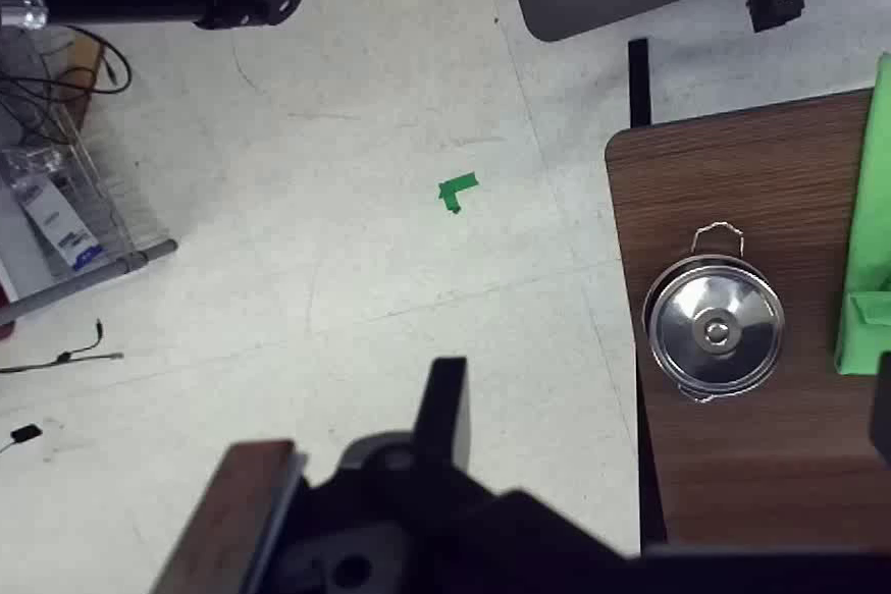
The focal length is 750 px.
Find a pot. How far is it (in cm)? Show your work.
Location: (661, 282)
Endpoints: (677, 261), (751, 389)
Size in pixels = √((751 - 677)² + (389 - 261)²) = 148 px
Real size ≈ 11.3 cm
Distance from the camera = focal length · real size / size in pixels = 750 · 11.3 / 148 = 57.3 cm
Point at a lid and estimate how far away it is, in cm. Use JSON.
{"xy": [718, 330], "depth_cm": 57.1}
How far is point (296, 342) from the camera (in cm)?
155.5
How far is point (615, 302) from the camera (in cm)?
139.4
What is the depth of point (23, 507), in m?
1.919
